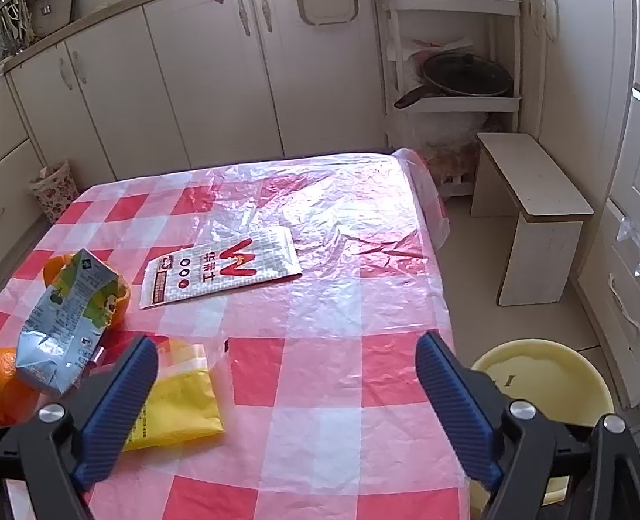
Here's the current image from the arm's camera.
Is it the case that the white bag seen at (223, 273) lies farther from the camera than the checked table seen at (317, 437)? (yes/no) Yes
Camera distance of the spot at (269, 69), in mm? 1025 millimetres or so.
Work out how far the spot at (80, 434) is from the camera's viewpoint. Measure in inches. 2.6 inches.
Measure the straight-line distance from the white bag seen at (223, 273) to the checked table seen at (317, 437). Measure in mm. Around 173 millimetres.
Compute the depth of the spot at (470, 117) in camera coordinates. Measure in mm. 915 millimetres.
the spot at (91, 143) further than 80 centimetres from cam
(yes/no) Yes
